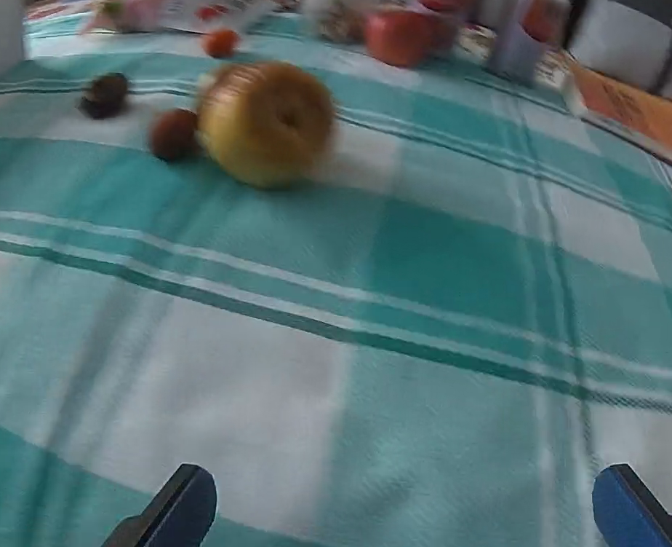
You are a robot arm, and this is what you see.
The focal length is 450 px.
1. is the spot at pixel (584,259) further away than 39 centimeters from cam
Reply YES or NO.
NO
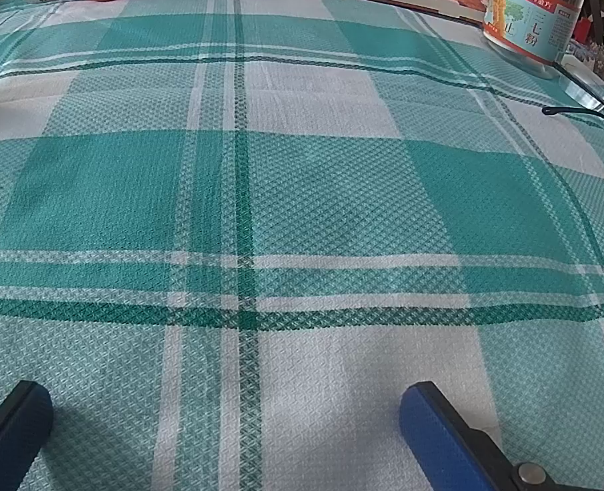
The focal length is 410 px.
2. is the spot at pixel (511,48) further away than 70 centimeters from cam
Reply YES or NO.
NO
